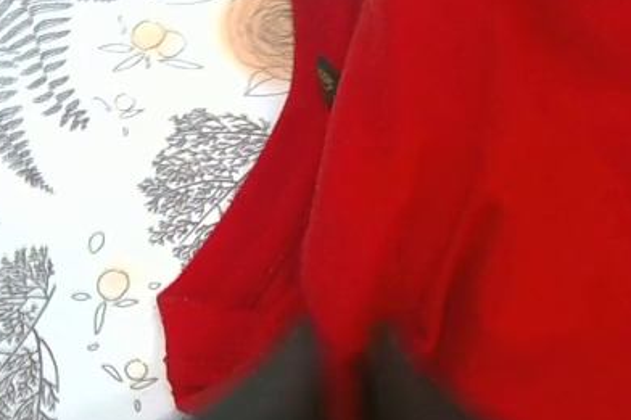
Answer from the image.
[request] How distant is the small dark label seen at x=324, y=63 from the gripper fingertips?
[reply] 8.7 cm
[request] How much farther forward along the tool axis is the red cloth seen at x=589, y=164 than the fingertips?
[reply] 5.5 cm
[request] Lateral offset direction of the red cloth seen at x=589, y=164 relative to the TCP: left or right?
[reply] right
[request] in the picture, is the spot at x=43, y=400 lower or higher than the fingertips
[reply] lower
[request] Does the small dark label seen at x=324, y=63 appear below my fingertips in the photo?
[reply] no
